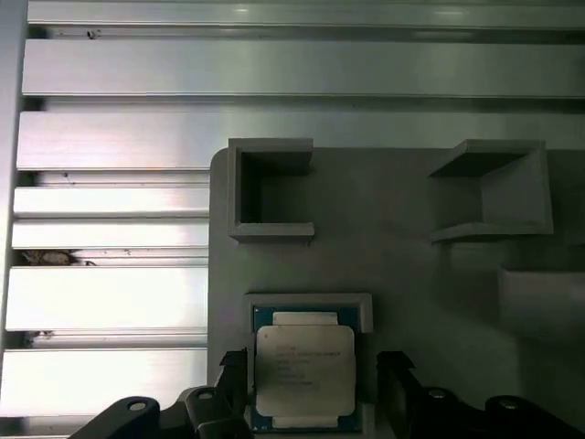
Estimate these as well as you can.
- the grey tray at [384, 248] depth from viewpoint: 18cm.
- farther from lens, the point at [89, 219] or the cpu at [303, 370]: The point at [89, 219].
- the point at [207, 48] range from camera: 19cm.
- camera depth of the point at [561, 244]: 18cm.
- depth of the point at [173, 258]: 18cm.
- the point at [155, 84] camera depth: 19cm.
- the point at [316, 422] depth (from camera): 15cm.
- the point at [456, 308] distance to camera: 17cm.
